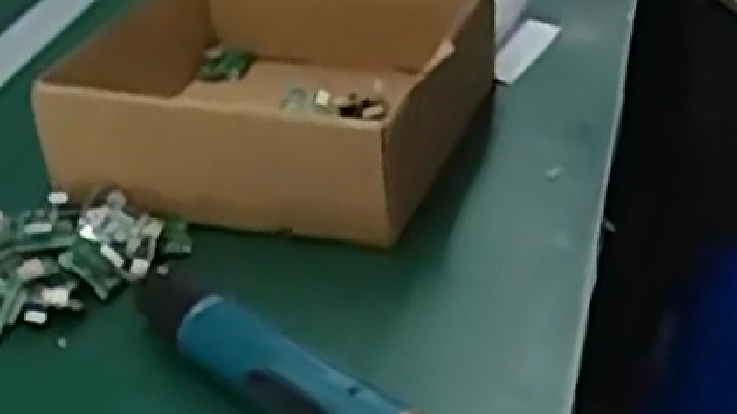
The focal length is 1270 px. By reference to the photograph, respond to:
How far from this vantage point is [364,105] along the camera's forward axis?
76.5 cm

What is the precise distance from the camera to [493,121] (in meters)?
0.722

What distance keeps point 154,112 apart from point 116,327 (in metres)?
0.111

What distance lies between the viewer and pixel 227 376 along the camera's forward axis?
0.524m

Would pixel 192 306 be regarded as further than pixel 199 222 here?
No

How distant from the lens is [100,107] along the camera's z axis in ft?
2.090

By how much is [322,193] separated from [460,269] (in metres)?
0.080

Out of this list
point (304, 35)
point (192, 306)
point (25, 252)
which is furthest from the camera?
point (304, 35)

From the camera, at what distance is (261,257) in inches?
25.15

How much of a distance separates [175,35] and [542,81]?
0.224m

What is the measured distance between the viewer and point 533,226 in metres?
0.631

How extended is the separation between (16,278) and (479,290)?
219 millimetres

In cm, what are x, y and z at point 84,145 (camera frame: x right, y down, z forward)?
(-14.4, -3.1, 65.5)

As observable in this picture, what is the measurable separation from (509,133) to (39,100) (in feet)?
0.823

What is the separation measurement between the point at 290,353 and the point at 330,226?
0.443 ft

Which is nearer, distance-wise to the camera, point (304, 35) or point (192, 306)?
point (192, 306)

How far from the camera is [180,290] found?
57.5 cm

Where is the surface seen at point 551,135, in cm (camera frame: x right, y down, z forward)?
(10.0, -3.9, 69.3)

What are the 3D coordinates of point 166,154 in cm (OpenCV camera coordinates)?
(-10.0, -2.6, 63.6)

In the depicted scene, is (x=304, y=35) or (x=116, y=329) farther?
(x=304, y=35)

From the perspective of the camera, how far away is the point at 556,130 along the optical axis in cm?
69.7

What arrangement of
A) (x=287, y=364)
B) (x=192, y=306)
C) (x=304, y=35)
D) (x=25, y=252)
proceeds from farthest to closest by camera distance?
(x=304, y=35)
(x=25, y=252)
(x=192, y=306)
(x=287, y=364)

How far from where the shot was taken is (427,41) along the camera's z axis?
770 millimetres
